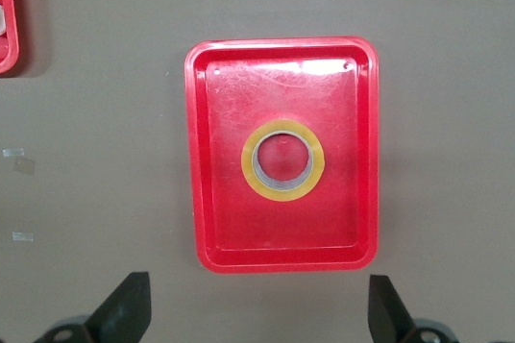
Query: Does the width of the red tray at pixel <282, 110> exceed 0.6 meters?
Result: no
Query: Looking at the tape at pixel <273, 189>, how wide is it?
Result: ~11.0 centimeters
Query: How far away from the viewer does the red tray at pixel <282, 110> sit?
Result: ~54.1 centimeters
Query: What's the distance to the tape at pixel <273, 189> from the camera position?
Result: ~50.6 centimeters
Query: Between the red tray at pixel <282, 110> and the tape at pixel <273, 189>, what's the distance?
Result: ~11.6 centimeters
